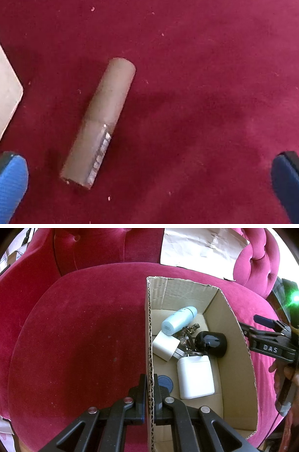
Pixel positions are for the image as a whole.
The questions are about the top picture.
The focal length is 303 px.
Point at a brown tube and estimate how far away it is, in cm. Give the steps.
Location: (100, 125)
Edge pixels: (84, 115), (114, 127)
Span in pixels = sqrt((114 - 84)^2 + (127 - 115)^2) = 32 px
Physical span: about 1.6 cm
Depth = focal length * physical span / span in pixels = 303 * 1.6 / 32 = 15.2 cm
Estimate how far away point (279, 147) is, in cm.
15.5
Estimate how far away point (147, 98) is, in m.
0.17
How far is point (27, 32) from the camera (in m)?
0.20
